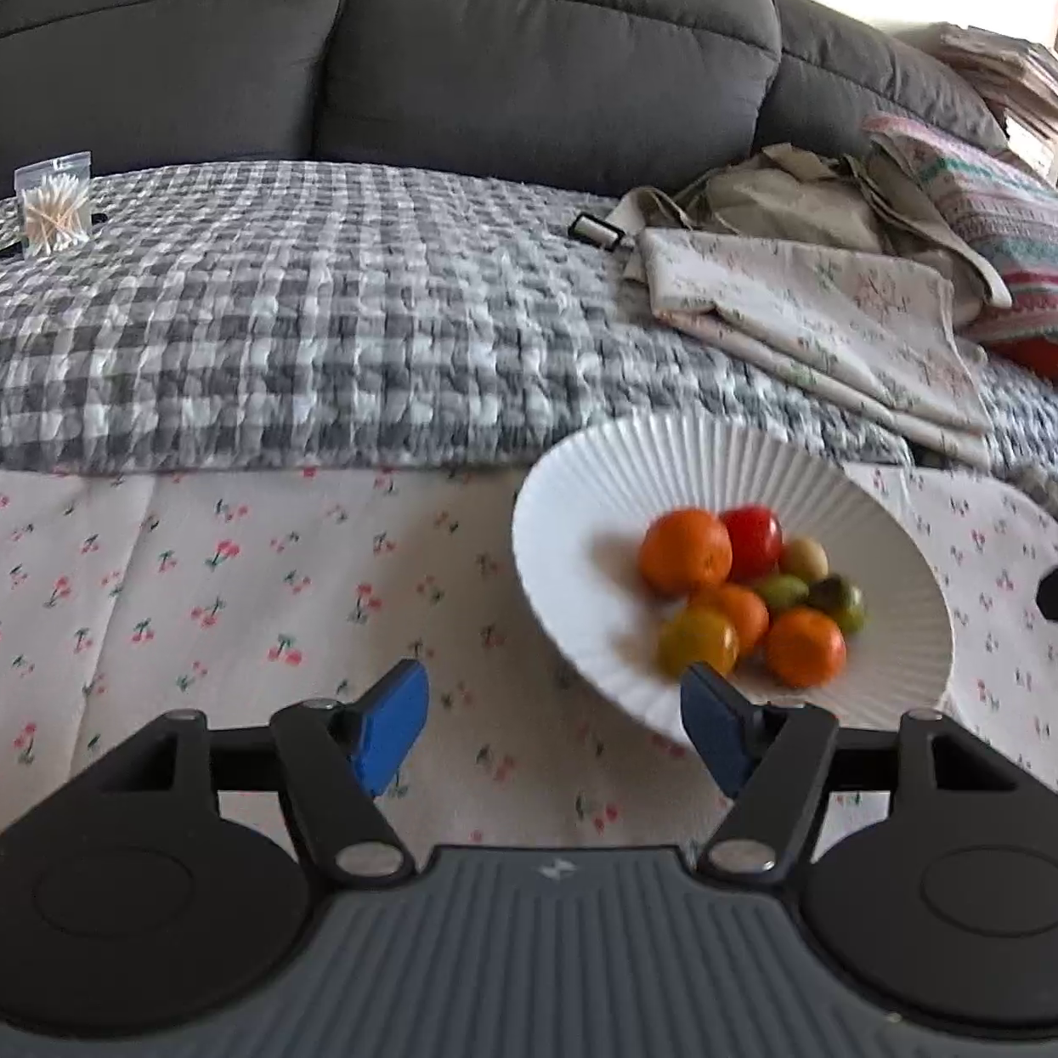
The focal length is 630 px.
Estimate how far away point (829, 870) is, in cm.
5.5
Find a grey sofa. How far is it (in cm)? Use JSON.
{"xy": [393, 55], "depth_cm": 60.8}
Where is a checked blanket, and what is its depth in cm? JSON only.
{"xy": [265, 336], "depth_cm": 31.1}
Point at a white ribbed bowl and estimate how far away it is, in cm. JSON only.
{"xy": [886, 676], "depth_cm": 25.0}
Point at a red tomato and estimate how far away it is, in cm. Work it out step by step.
Pixel: (752, 538)
Endpoints: (748, 504), (758, 576)
Size in the image = √((758 − 748)² + (576 − 504)²) = 73 px
Real size ≈ 3.5 cm
Depth = focal length × real size ÷ size in the image = 630 × 3.5 ÷ 73 = 30.2 cm
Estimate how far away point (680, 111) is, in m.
0.675
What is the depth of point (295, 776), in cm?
7.5
